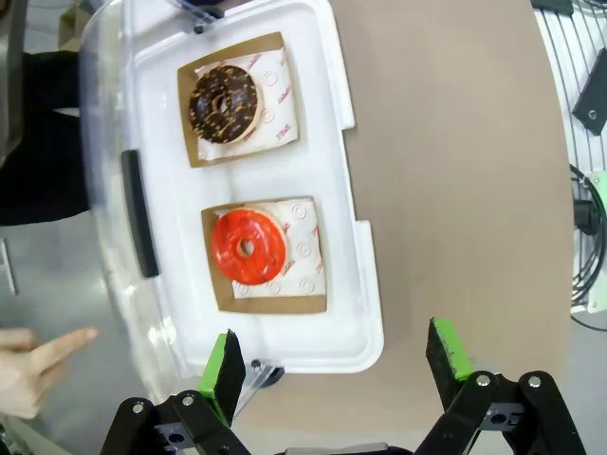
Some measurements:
the surface at (277, 33) observed depth - 13 inches
the surface at (195, 72) observed depth - 14 inches
the surface at (558, 263) observed depth - 14 inches
the surface at (188, 190) observed depth - 15 inches
the surface at (457, 403) observed depth - 3 inches
the surface at (516, 132) observed depth - 13 inches
